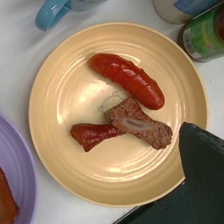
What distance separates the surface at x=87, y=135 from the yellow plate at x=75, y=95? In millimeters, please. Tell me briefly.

Close to 49mm.

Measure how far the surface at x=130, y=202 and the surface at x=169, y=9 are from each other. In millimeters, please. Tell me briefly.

Roughly 216mm in a straight line.

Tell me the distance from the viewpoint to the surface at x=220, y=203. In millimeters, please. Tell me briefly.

It's about 109mm away.

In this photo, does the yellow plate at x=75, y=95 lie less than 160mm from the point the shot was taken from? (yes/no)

no

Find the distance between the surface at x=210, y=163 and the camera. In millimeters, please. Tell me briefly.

117mm, roughly.

